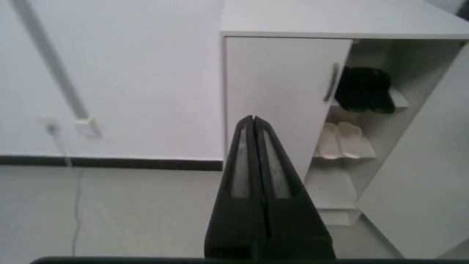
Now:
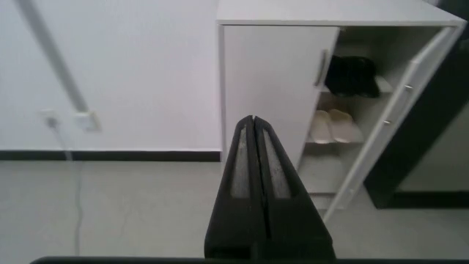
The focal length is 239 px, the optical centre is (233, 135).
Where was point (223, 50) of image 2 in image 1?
[226, 63]
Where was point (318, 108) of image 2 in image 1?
[327, 121]
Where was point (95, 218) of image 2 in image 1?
[93, 228]
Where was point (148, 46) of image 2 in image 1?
[149, 53]
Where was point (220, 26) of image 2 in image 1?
[223, 37]
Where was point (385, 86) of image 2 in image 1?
[401, 100]
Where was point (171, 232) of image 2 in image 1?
[170, 245]
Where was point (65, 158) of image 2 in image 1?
[65, 164]
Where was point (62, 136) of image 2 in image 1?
[63, 142]
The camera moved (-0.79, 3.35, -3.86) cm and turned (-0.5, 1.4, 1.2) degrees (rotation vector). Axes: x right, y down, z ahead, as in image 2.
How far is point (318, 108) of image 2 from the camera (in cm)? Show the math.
Match in image 1: (327, 121)
Lens distortion: small
Without the rotation = (327, 121) rotated by (0.5, -1.4, -1.2) degrees = (320, 117)
Shift in y = 117 − 108 = 9 px, too small to triangulate
Depth ≈ 90.9 cm
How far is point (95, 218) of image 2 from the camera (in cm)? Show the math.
Match in image 1: (93, 228)
Lens distortion: small
Without the rotation = (93, 228) rotated by (0.5, -1.4, -1.2) degrees = (88, 230)
Shift in y = 230 − 218 = 12 px
Pixels from centre = 230 − 135 = 95 px
Depth = (focal length × move down − pixels from centre × move ahead) ÷ shift = (239 × 3.35 − 95 × (-3.86)) ÷ 12 = (800.65 − (-366.7)) ÷ 12 = 1167.35 ÷ 12 = 97.3 cm
